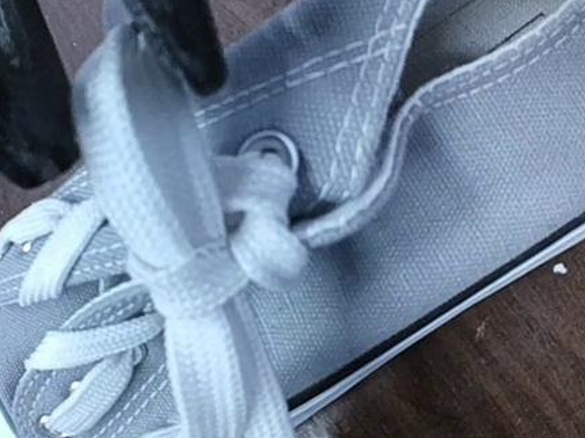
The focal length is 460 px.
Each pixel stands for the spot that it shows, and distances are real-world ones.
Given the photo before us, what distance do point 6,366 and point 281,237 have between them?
0.287 ft

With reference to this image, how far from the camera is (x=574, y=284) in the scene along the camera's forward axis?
0.099 meters

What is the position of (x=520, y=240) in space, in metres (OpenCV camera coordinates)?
(0.043, 0.004, 0.079)

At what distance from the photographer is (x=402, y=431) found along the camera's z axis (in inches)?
4.23

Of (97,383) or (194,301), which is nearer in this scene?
(194,301)

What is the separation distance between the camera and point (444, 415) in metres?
0.105

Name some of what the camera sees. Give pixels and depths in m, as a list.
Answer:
- knot (243, 247): 0.063 m

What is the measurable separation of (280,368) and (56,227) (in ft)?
0.178

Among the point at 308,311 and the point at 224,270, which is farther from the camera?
the point at 308,311

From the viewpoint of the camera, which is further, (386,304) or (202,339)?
(386,304)

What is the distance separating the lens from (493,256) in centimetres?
8.1

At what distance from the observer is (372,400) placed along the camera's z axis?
0.367 ft

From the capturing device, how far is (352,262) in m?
0.084

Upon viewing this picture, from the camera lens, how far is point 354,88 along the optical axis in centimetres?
6.6

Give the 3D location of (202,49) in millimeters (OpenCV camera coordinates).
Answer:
(-9, -18, 45)

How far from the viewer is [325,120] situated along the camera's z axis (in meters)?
0.067

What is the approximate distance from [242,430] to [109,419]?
46 millimetres

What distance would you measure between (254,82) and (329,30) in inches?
0.60
